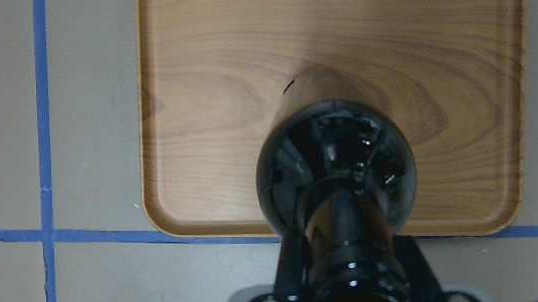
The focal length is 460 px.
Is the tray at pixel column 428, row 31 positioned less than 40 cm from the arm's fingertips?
yes

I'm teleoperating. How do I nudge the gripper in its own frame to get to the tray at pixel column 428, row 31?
8.2 cm right, 8.8 cm up, 22.9 cm forward

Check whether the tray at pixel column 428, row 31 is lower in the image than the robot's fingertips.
no

